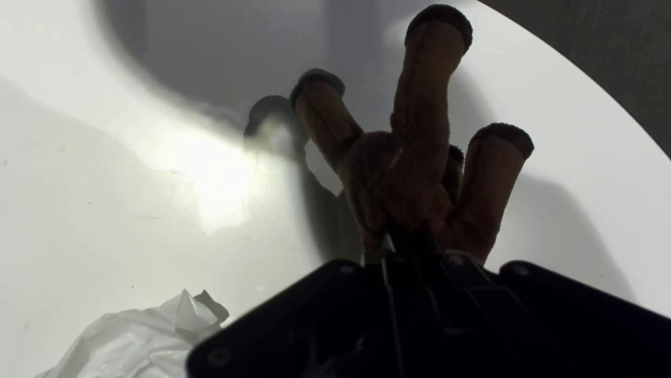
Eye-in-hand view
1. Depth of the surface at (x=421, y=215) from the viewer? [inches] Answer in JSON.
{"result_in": 6.0}
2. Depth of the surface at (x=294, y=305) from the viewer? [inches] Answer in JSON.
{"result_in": 4.0}
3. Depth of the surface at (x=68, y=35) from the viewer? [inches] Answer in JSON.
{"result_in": 11.4}
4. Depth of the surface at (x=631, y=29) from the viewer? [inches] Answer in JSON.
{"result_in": 45.8}
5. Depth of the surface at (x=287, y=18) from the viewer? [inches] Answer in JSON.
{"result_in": 12.0}
